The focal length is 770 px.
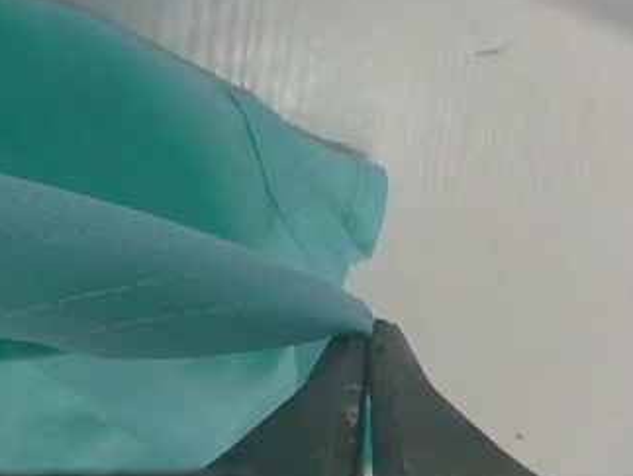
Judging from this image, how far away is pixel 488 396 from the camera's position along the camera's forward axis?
330mm

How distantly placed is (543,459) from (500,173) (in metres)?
0.146

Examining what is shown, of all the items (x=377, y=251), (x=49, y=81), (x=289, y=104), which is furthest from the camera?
(x=377, y=251)

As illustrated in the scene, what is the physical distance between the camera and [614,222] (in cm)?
31.9

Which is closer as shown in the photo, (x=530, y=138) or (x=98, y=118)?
(x=98, y=118)

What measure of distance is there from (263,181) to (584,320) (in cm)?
16.5

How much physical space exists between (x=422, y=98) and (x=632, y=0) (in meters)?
0.094

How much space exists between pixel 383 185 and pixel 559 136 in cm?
7.7

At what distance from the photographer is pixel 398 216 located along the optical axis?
0.952ft

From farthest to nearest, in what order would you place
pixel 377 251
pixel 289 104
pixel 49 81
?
pixel 377 251, pixel 289 104, pixel 49 81

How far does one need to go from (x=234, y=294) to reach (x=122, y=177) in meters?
0.105

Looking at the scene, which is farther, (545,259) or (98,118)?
(545,259)

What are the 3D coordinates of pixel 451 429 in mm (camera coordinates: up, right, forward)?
(-23, 16, 90)

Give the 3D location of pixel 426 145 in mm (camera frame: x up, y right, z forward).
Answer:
(34, 41, 284)

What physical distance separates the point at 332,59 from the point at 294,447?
198mm

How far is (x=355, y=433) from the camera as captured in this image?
9.2 cm

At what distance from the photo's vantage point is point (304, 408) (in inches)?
3.91

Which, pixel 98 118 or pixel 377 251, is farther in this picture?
pixel 377 251

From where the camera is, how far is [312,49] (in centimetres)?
26.1

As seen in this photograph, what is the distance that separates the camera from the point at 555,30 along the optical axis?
0.284 metres

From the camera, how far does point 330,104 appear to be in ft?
0.883

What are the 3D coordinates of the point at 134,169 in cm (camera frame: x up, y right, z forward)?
(2.1, -5.7, 24.5)

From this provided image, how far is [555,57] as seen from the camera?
0.287m
